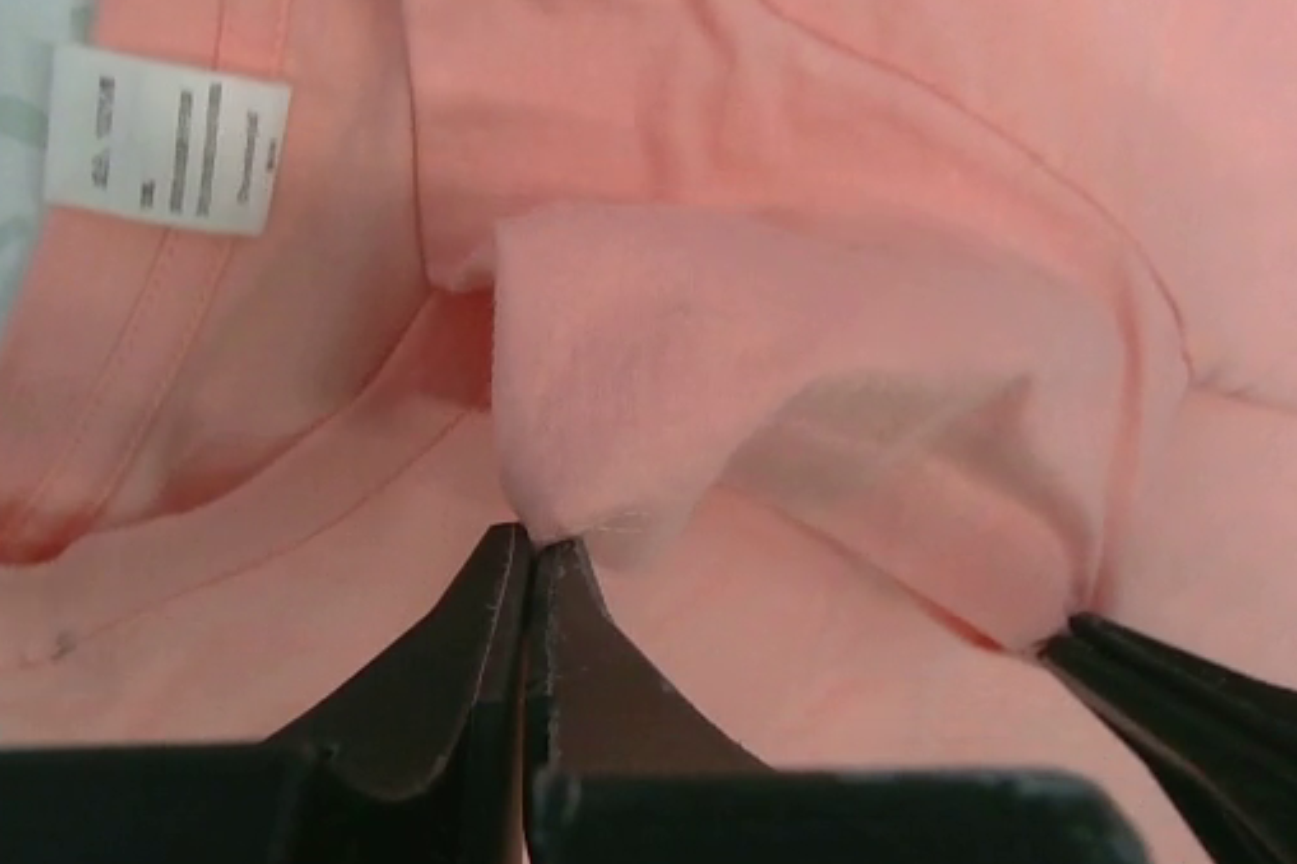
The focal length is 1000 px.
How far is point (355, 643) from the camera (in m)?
0.204
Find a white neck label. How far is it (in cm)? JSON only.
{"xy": [169, 138], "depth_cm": 16.1}
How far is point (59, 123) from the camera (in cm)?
15.4
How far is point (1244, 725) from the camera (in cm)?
17.1
